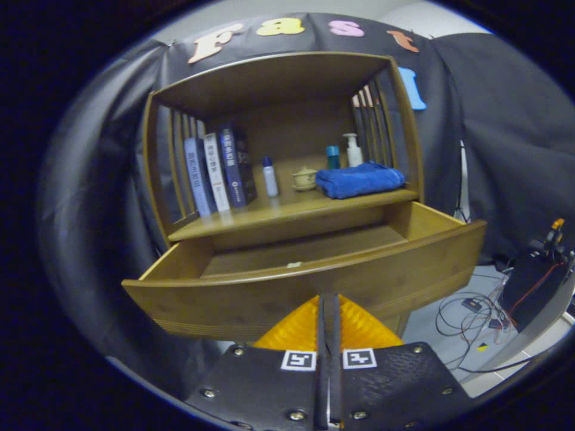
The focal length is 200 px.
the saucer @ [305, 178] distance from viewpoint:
56.8 centimeters
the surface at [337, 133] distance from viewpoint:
63.0 centimeters
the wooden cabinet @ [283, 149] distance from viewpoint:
65.4 centimeters
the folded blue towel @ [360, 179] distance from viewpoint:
37.2 centimeters
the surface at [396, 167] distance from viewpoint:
40.6 centimeters
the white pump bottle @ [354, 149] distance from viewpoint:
56.3 centimeters
